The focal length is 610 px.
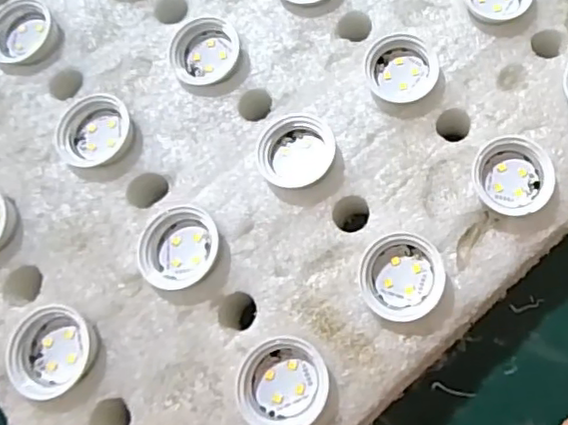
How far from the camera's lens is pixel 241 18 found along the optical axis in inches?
12.01

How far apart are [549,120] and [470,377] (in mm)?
120

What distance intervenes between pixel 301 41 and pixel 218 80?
0.144ft

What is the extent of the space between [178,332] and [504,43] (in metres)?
0.192

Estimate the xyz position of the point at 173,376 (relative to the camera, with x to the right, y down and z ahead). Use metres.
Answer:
(-0.041, 0.063, 0.269)

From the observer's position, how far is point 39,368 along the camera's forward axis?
0.283m

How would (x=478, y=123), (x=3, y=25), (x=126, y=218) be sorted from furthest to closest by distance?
1. (x=3, y=25)
2. (x=126, y=218)
3. (x=478, y=123)

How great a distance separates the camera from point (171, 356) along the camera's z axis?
0.888 feet

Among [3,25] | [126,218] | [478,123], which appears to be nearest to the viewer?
[478,123]

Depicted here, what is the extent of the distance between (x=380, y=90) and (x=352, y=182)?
0.151ft

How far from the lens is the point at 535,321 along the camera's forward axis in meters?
0.274

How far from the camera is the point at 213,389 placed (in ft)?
0.868

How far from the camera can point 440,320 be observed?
25.1cm

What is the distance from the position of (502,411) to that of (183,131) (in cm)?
19.1

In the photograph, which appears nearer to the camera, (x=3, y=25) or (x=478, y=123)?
(x=478, y=123)

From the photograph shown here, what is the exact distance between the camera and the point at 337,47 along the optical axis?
11.39 inches

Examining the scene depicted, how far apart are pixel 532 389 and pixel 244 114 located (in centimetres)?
18.0

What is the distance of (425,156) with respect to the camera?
0.267 metres

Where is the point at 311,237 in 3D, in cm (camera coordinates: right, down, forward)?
(1.3, 1.0, 27.0)

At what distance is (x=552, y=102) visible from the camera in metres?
0.259

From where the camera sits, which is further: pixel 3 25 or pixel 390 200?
pixel 3 25

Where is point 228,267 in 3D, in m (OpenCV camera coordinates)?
(-0.022, 0.022, 0.275)
